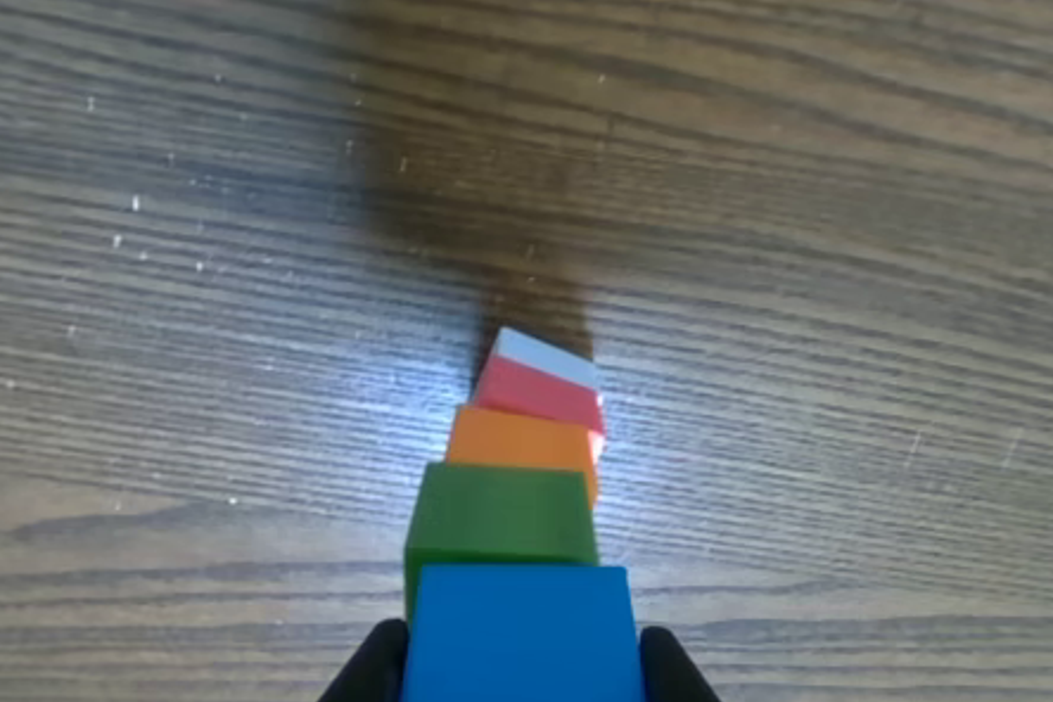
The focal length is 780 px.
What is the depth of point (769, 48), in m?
0.172
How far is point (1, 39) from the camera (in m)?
0.174
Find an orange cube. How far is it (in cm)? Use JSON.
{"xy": [499, 437], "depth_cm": 14.3}
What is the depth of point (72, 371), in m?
0.203
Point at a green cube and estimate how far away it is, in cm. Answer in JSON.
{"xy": [503, 515], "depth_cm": 11.2}
